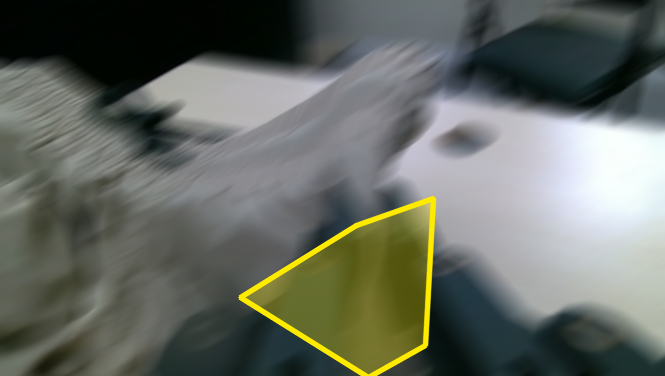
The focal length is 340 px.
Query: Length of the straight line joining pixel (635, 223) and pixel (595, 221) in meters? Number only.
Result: 0.028
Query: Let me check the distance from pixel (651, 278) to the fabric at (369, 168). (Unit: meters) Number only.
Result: 0.263
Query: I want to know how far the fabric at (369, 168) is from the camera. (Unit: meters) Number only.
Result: 0.098
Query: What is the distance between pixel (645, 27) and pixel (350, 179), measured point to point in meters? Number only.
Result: 0.938
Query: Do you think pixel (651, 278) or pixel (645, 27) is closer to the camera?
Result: pixel (651, 278)
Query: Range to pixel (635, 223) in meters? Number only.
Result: 0.270
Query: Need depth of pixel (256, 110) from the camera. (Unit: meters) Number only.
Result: 0.483
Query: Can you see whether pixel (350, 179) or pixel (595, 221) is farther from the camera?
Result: pixel (595, 221)
